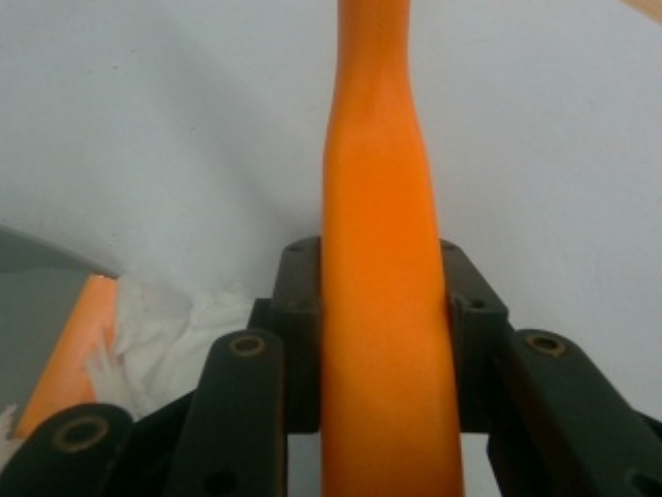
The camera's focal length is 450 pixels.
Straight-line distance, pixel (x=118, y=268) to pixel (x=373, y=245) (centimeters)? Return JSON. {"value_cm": 10.5}
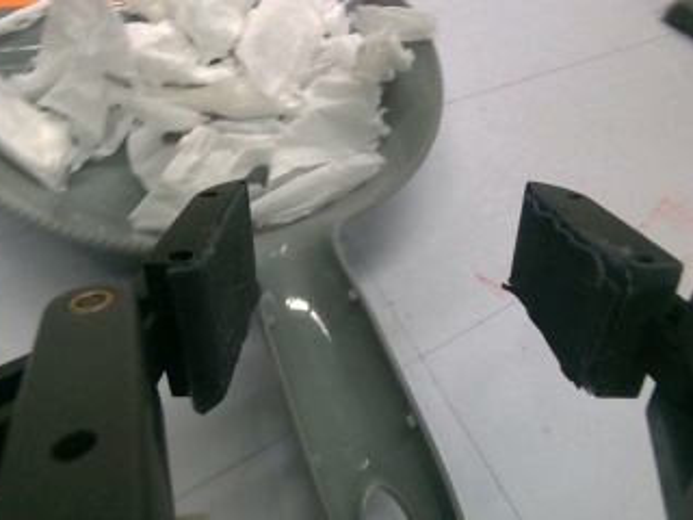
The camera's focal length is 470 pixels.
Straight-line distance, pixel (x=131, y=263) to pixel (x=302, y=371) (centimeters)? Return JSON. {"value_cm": 6.1}
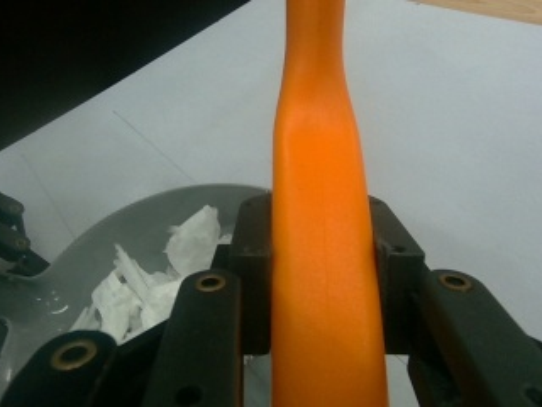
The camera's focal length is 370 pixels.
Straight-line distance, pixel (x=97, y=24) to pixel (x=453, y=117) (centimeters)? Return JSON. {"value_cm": 39.9}
